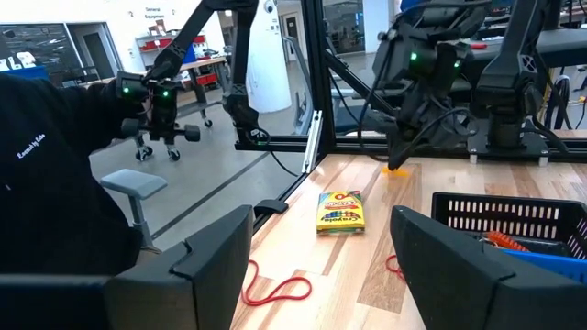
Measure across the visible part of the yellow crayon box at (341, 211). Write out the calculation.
True span ≈ 7.1 cm
Endpoints: (318, 212), (363, 211)
Span in pixels = √((363 - 318)² + (212 - 211)²) = 45 px
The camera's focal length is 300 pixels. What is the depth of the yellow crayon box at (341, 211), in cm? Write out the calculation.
Distance = focal length · true span / span in pixels = 300 · 7.1 / 45 = 47.3 cm
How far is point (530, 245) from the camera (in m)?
0.356
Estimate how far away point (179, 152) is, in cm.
361.4
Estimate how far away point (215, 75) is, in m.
4.822
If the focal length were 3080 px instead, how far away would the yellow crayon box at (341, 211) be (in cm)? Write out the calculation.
Distance = focal length · true span / span in pixels = 3080 · 7.1 / 45 = 486.0 cm
